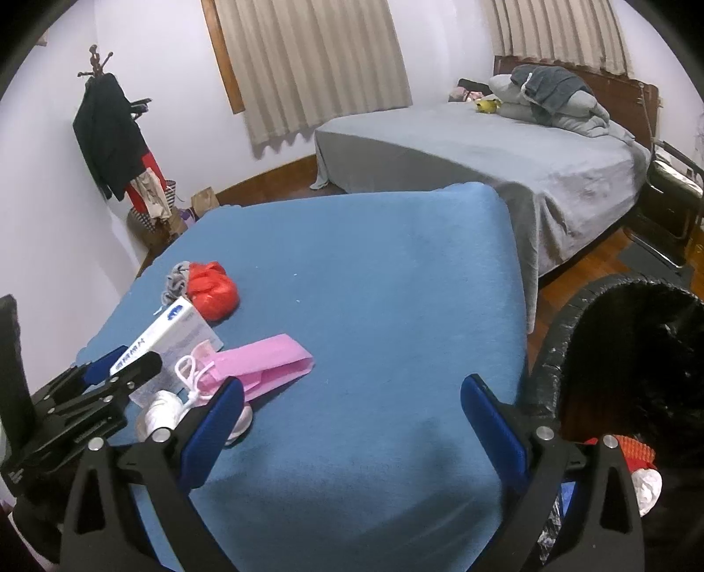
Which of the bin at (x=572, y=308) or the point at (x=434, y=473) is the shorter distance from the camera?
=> The point at (x=434, y=473)
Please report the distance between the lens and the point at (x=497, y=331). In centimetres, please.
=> 18.2 centimetres
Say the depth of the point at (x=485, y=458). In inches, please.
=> 4.8 inches
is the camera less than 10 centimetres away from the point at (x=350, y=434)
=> No
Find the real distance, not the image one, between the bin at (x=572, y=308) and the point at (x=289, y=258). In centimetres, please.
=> 29.5 centimetres
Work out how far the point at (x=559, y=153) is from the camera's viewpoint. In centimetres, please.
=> 59.9 centimetres
